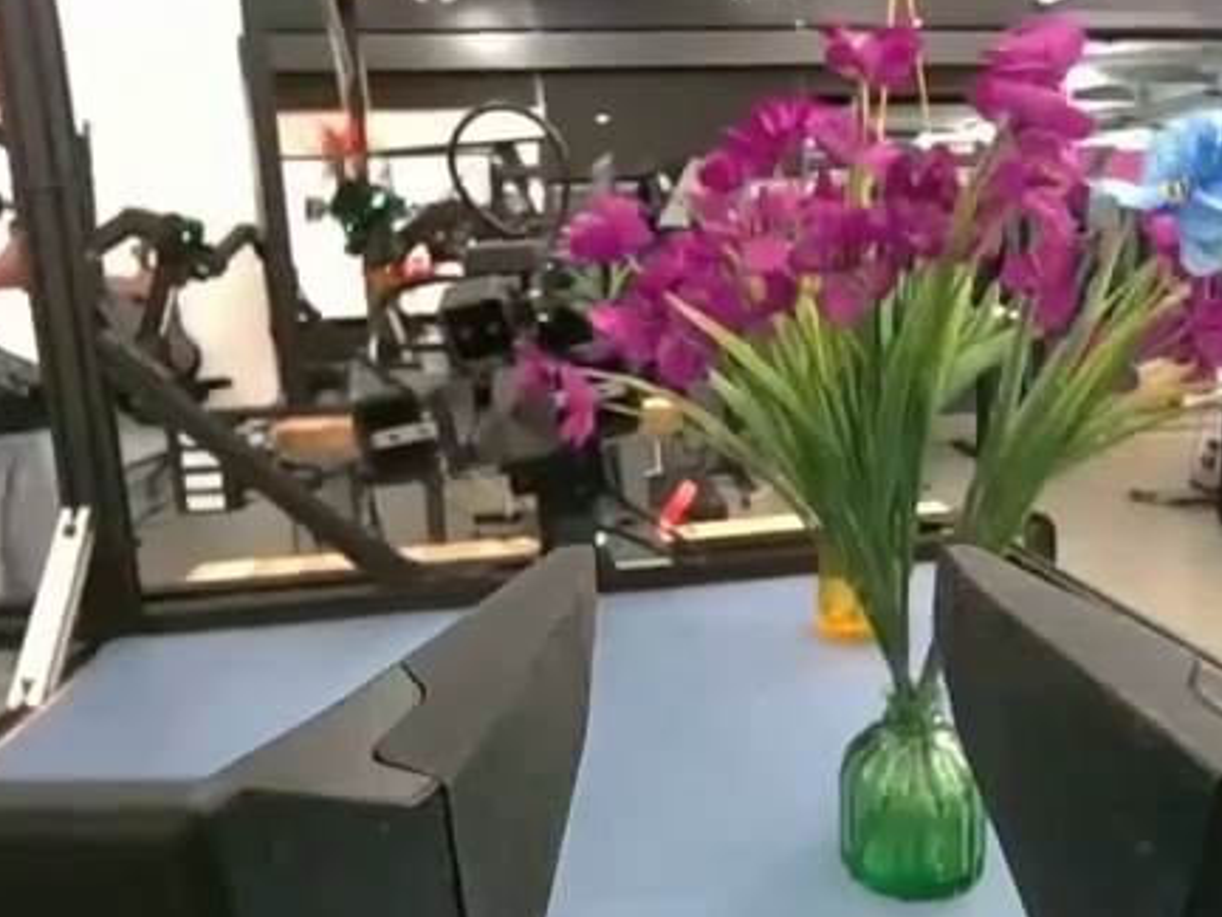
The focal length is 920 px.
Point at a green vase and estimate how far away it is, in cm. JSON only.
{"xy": [912, 802], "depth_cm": 37.5}
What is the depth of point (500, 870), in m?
0.068
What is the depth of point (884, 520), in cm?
32.9
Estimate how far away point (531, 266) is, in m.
0.620
